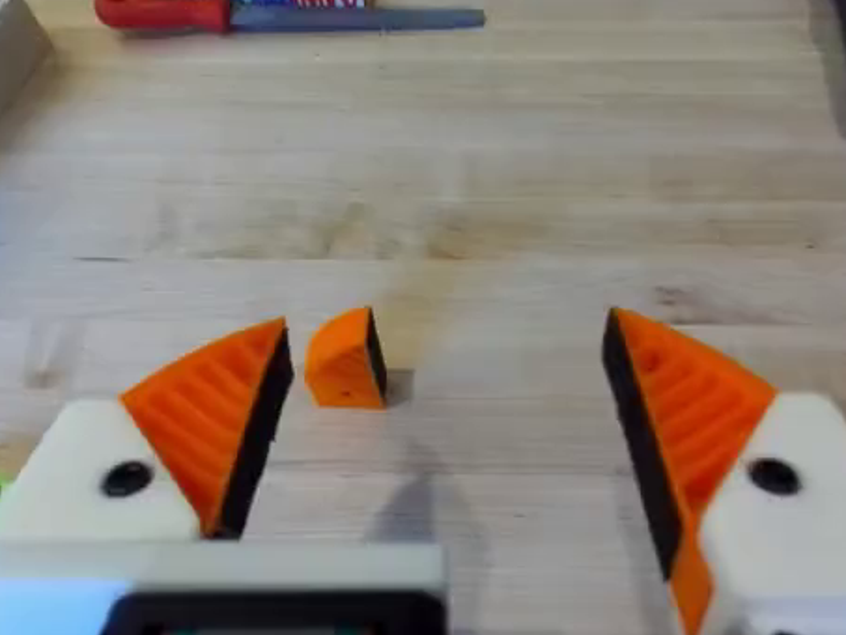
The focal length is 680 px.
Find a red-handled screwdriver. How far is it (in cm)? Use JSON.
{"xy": [131, 10], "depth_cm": 53.7}
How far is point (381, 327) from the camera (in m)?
0.41
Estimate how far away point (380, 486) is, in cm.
36.7
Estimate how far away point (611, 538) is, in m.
0.35
